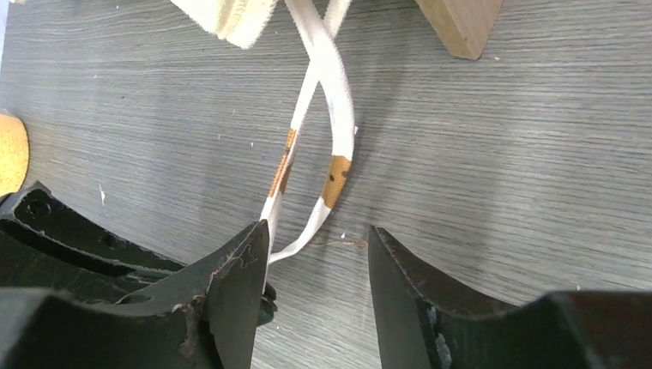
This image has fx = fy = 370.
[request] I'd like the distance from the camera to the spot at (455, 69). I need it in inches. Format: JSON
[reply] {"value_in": 7.5}
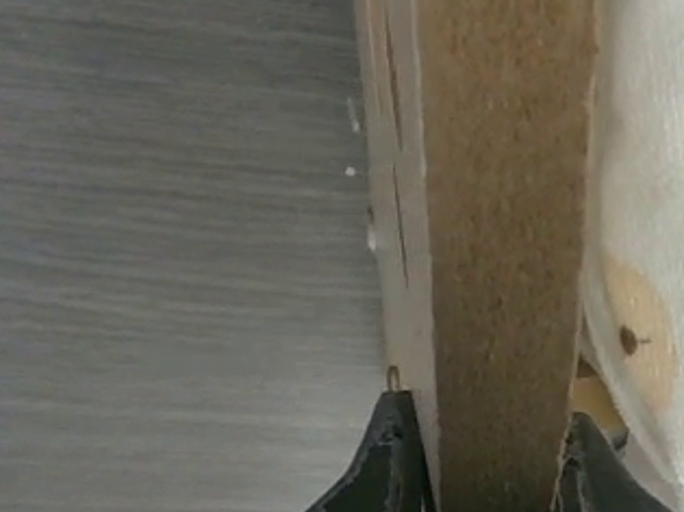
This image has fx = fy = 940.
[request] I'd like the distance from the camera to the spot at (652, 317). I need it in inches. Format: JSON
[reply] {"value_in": 5.8}
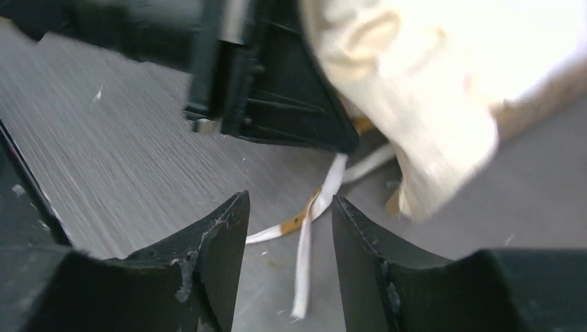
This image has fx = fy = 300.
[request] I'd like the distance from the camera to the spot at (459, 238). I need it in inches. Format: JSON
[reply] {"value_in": 10.2}
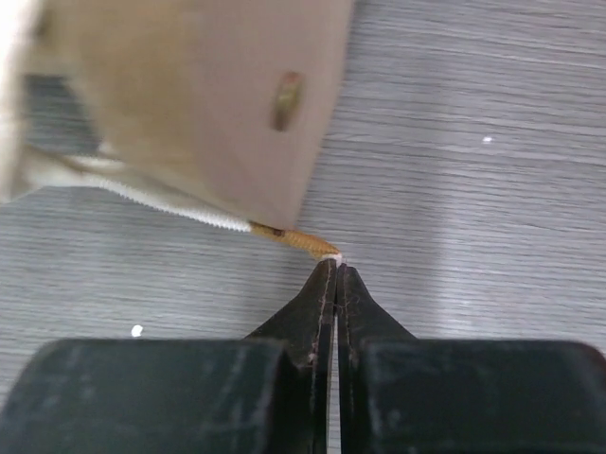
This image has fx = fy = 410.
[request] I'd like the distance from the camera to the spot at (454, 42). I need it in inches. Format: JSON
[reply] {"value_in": 7.1}
